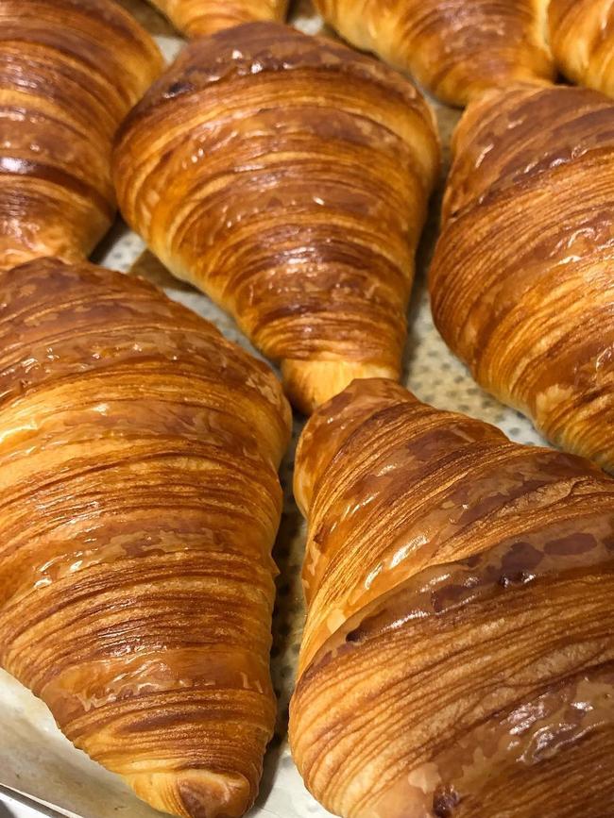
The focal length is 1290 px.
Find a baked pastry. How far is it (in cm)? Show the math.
Position in the image: (287, 195)
Edge pixels: (211, 37), (375, 374)
Apparent size = √((375 − 211)² + (374 − 37)²) = 375 px
Real size ≈ 10.5 cm
Distance = focal length × real size / apparent size = 1290 × 10.5 / 375 = 36.1 cm
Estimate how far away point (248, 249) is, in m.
0.359
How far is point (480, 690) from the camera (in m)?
0.271
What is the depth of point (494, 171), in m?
0.348
